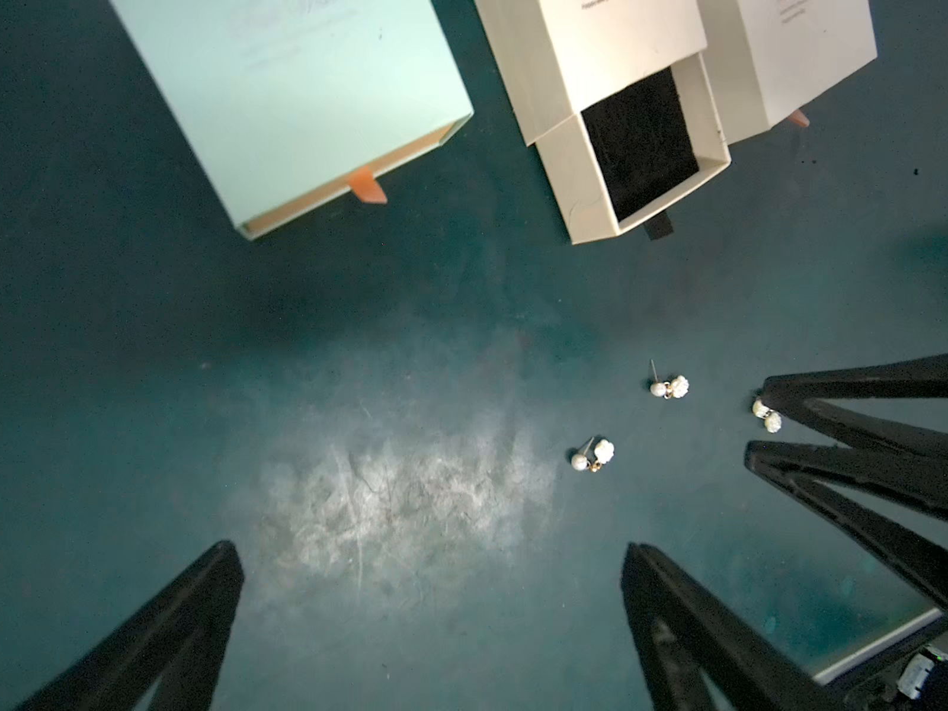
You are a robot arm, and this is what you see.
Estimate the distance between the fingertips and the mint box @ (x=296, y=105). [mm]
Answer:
I'd put it at 129 mm.
